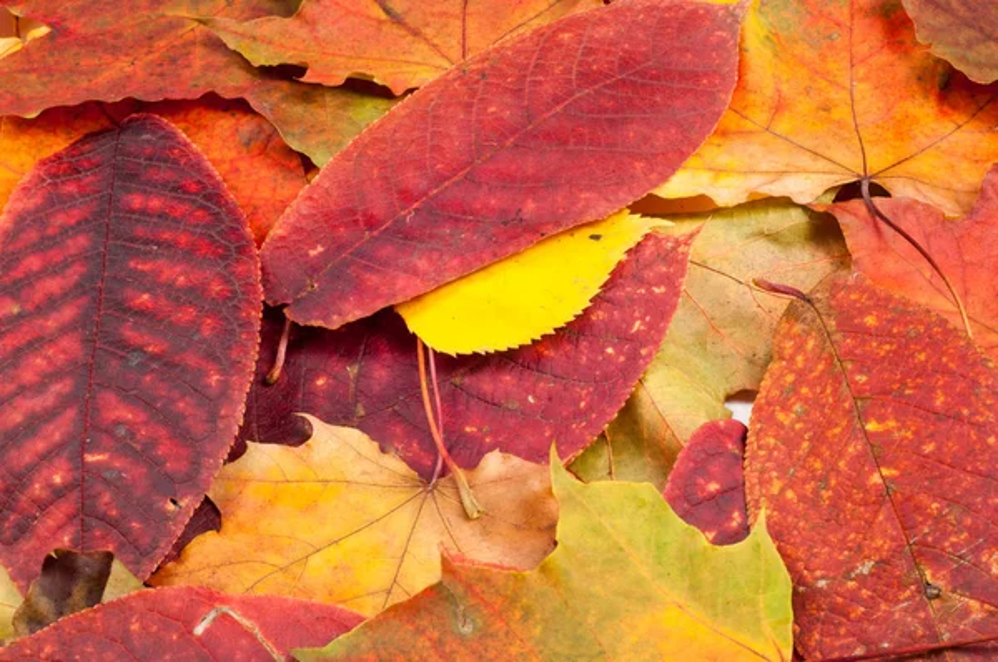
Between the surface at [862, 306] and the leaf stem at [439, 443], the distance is 3.1 inches.
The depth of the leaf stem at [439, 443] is 12.2 inches.
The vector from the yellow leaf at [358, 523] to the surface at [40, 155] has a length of 3.8 inches.
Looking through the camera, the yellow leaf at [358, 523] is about 12.1 inches away.
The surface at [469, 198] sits 12.5 inches from the camera.
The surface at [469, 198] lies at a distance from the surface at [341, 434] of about 1.9 inches.
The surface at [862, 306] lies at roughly 12.4 inches from the camera.
